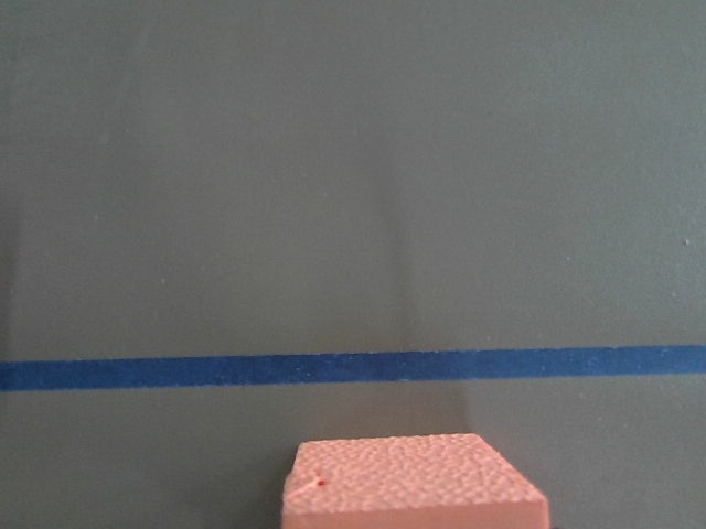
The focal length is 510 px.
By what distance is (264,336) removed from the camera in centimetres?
17.3

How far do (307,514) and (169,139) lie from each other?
0.427 feet

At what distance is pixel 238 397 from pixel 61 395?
0.193ft

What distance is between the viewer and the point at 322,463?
0.15 meters

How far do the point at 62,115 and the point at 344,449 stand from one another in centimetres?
14.9

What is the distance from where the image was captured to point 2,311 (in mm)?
171

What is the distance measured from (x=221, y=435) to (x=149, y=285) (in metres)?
0.06

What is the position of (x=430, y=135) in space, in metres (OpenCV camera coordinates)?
(0.027, -0.046, 0.180)

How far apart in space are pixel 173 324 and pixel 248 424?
0.04m

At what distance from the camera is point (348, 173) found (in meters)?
0.18

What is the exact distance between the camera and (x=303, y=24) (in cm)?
18.2

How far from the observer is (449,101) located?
18.2 cm

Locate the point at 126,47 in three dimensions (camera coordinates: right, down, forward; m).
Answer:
(-0.080, -0.077, 0.180)

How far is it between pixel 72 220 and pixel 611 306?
188mm

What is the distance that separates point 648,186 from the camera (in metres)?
0.18

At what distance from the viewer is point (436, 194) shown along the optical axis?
0.18m

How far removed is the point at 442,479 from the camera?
0.423 feet

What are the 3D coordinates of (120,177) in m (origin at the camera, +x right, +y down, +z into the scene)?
(-0.080, -0.031, 0.176)
